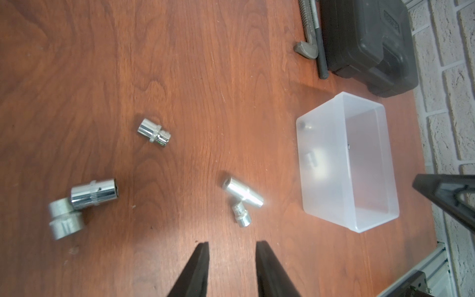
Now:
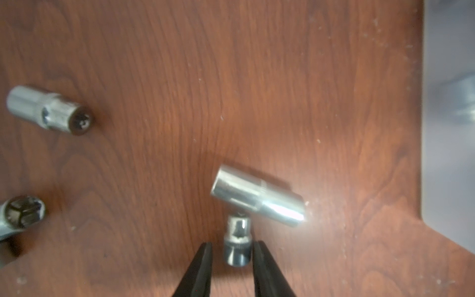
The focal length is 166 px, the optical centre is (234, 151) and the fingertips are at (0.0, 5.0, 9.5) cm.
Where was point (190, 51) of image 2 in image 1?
[219, 121]
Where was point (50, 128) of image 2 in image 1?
[152, 141]
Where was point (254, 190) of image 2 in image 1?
[244, 190]
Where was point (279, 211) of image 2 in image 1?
[253, 201]
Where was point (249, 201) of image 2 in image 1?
[242, 193]
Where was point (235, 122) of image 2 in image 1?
[235, 155]
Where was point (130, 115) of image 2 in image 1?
[186, 143]
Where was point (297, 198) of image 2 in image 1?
[260, 194]
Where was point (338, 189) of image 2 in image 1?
[274, 193]
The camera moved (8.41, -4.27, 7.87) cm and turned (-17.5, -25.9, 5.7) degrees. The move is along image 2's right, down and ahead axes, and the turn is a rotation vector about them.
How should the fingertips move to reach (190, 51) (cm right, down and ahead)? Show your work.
Match in image 1: (219, 121)
Lens distortion: small
With the camera's turn undone = (219, 121) rotated by (17.5, 25.9, -5.7) degrees = (294, 57)
Parallax in x = 294 - 190 = 104 px
Pixels from centre = 294 - 234 = 60 px
Depth = (focal length · move right - pixels from centre · move ahead) / parallax = (166 · 8.41 - 60 · 7.87) / 104 = (1396.06 - 472.2) / 104 = 923.86 / 104 = 8.9 cm
Right of the camera ≈ -2.4 cm
Down from the camera ≈ -5.1 cm
Offset = (right, down, depth) - fingertips = (-2.4, -5.1, 8.9) - (0.0, 5.0, 9.5) = (-2.4, -10.1, -0.6) cm
If I closed now, would that point be between the fingertips? no
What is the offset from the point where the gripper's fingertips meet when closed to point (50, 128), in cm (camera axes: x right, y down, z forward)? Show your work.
Match in image 1: (152, 141)
Lens distortion: small
With the camera's turn undone = (152, 141) rotated by (17.5, 25.9, -5.7) degrees = (228, 95)
Parallax in x = 228 - 50 = 178 px
Pixels from centre = 228 - 234 = -6 px
Depth = (focal length · move right - pixels from centre · move ahead) / parallax = (166 · 8.41 - (-6) · 7.87) / 178 = (1396.06 - (-47.22)) / 178 = 1443.28 / 178 = 8.1 cm
Right of the camera = (x - centre x) · depth / focal length = (50 - 234) · 8.1 / 166 = -9.0 cm
Down from the camera = (y - centre y) · depth / focal length = (128 - 151) · 8.1 / 166 = -1.1 cm
Offset = (right, down, depth) - fingertips = (-9.0, -1.1, 8.1) - (0.0, 5.0, 9.5) = (-9.0, -6.1, -1.4) cm
If I closed now, would that point be between the fingertips? no
